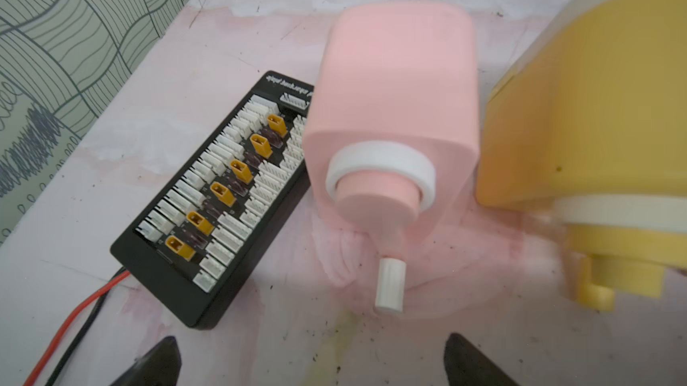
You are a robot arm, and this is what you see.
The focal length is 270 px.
1. Depth estimate for the yellow bottle @ 599,132, please.
Approx. 71 millimeters.
2. the pink bottle @ 394,102 or the connector board @ 200,198 nearer to camera
The pink bottle.
3. To grasp the pink bottle @ 394,102, what opening width is needed?
Approx. 51 millimeters.
